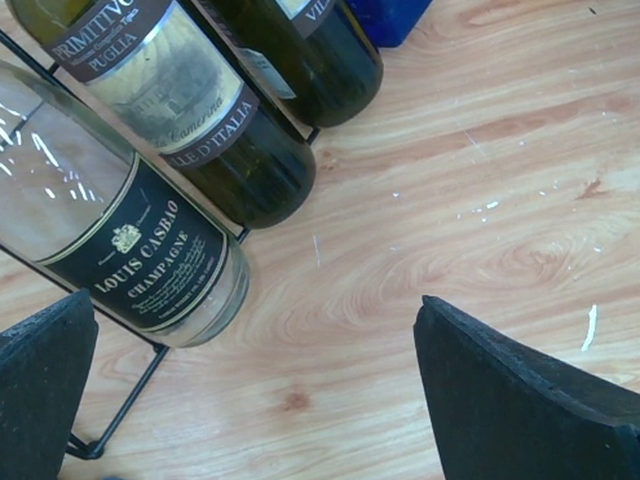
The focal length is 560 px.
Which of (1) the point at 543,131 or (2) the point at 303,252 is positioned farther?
(1) the point at 543,131

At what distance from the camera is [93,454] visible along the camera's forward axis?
1.136 ft

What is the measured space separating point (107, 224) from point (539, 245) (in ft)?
0.987

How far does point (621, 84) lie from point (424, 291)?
0.226 meters

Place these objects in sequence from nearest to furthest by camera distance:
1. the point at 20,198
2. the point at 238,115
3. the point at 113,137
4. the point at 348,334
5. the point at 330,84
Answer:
the point at 20,198, the point at 113,137, the point at 238,115, the point at 330,84, the point at 348,334

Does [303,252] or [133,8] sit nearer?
[133,8]

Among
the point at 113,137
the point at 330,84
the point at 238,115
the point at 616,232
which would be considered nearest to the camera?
the point at 113,137

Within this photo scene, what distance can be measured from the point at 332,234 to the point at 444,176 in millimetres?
94

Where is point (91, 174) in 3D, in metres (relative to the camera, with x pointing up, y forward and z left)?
(0.032, 0.258, 0.110)

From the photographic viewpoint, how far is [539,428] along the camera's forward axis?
89 millimetres

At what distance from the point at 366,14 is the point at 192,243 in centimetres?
20.2

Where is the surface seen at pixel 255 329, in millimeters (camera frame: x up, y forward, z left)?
(-61, 384, 46)

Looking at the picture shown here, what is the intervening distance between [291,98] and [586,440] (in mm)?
317

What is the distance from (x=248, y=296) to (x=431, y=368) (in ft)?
0.859

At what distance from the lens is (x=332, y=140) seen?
420 mm

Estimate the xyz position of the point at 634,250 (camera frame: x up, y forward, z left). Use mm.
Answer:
(-7, 421, -222)

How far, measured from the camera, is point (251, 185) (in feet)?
1.102

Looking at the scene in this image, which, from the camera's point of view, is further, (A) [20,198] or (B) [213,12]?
(B) [213,12]

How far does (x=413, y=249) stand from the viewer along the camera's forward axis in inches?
16.03

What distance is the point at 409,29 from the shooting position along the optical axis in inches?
15.81

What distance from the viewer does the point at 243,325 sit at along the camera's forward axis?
1.260 ft

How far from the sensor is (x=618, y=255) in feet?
1.377

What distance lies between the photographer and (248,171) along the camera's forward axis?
32.9 centimetres
